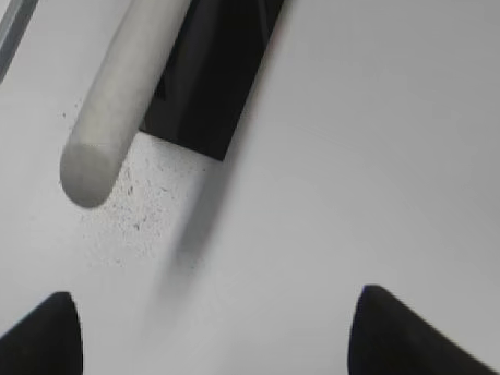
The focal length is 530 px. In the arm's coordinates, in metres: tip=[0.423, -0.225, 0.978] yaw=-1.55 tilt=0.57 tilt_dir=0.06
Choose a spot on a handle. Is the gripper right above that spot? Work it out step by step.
Handle: at (121, 91)
Going straight down, the gripper lands at: (222, 312)
Error right in the picture ≈ -0.030 m
Error up in the picture ≈ 0.075 m
Picture right, in the arm's axes = (cos(yaw), sin(yaw)) = (cos(-1.55), sin(-1.55)) = (0.021, -1.000)
Picture up, in the arm's axes = (-sin(yaw), cos(yaw)) = (1.000, 0.021)
Move = error right × picture right + error up × picture up = -0.030 × (0.021, -1.000) + 0.075 × (1.000, 0.021) = (0.074, 0.032) m
Target = tip + move = (0.423, -0.225) + (0.074, 0.032) = (0.497, -0.193) m
Length of the move = √(0.074² + 0.032²) = 0.081 m
Lined up (within 0.02 m)? 0.081 ≥ 0.02, so no
